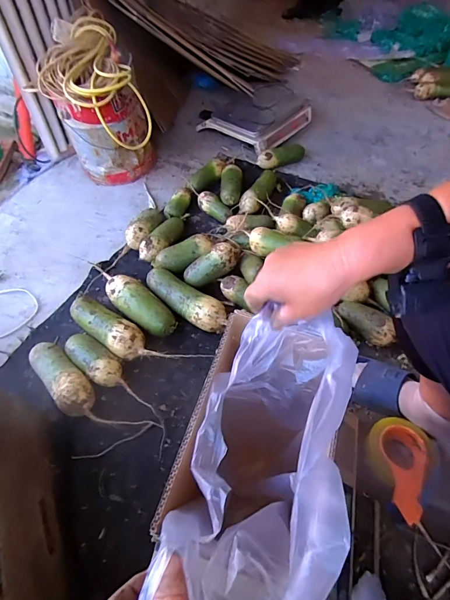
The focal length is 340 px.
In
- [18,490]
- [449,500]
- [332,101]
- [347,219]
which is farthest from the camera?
[332,101]

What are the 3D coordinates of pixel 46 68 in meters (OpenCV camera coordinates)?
(-0.463, -0.603, 0.894)

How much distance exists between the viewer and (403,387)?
683 millimetres

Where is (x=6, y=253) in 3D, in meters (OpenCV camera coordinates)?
(-0.653, -0.138, 1.026)

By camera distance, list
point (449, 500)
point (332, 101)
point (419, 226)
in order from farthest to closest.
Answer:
point (332, 101) > point (449, 500) > point (419, 226)

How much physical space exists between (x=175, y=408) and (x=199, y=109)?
1.22 metres

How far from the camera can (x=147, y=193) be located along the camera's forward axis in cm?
113.9

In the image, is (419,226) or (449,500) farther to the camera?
(449,500)

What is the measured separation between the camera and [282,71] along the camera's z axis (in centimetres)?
144.0

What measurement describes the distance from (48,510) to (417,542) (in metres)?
0.64

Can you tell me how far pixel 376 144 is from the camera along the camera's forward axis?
121.1 cm

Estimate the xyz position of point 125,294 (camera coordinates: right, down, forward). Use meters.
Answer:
(-0.239, -0.013, 0.820)

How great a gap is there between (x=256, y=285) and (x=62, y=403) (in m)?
0.53

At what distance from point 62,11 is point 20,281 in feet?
2.72

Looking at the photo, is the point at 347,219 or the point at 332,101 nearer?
the point at 347,219

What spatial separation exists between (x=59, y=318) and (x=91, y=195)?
0.49 metres

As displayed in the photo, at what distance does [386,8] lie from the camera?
146.9 cm

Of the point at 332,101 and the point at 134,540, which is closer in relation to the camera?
the point at 134,540

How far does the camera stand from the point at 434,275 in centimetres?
32.4

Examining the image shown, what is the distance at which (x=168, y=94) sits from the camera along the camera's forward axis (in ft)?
4.31

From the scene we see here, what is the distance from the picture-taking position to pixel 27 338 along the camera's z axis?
2.743 ft

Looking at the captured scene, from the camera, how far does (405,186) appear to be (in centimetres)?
108.0

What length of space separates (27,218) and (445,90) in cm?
154.4
